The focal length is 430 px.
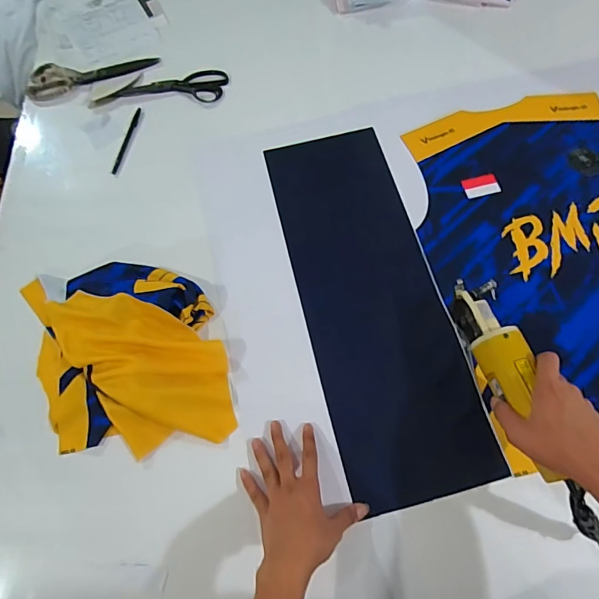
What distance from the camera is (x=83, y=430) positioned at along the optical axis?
22.36 inches

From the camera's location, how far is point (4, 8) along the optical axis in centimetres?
144.9

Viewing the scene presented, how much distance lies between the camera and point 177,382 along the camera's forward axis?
1.867 ft

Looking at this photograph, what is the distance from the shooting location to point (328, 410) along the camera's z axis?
571 mm

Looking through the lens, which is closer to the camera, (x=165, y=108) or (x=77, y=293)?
(x=77, y=293)

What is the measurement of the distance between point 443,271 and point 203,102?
1.722 ft

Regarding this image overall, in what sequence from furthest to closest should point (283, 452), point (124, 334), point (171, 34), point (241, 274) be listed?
point (171, 34), point (241, 274), point (124, 334), point (283, 452)

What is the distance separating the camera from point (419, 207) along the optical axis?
682 mm

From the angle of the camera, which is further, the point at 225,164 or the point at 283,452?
the point at 225,164

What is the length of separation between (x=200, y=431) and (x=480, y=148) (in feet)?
2.075

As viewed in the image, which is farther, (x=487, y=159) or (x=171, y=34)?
(x=171, y=34)

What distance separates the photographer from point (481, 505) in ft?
1.710

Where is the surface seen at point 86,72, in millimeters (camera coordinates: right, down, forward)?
(-405, -431, 812)

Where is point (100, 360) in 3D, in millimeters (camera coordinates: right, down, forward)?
(-271, 83, 582)

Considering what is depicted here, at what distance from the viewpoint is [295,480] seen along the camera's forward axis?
50.0 centimetres

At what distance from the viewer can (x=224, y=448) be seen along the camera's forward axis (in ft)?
1.846

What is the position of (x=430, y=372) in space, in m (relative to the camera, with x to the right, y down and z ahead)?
(0.180, 0.101, 0.588)

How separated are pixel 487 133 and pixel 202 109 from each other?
507mm

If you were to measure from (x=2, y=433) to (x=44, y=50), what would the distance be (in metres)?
0.743

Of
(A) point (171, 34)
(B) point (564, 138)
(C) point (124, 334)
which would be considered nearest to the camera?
(C) point (124, 334)

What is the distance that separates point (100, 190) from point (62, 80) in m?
0.277

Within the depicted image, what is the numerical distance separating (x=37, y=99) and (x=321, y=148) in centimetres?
54.7

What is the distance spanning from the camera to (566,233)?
0.651 meters
